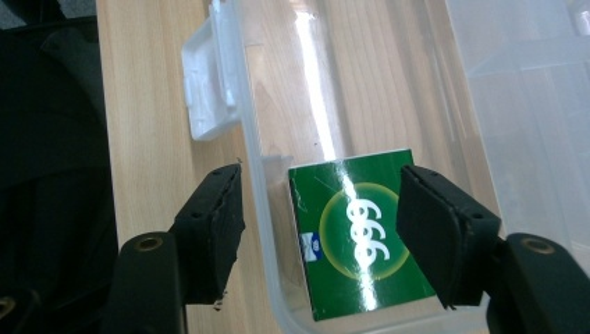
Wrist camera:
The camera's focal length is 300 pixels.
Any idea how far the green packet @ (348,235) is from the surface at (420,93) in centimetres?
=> 16.8 centimetres
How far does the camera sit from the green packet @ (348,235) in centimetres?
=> 16.8 centimetres
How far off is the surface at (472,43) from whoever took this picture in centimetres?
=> 28.3 centimetres
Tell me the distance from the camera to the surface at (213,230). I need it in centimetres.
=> 7.1 centimetres
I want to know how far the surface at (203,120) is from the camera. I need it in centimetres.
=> 18.5 centimetres
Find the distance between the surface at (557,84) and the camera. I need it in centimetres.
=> 28.4 centimetres
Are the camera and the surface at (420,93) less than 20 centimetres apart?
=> no
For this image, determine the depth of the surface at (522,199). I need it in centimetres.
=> 26.5 centimetres
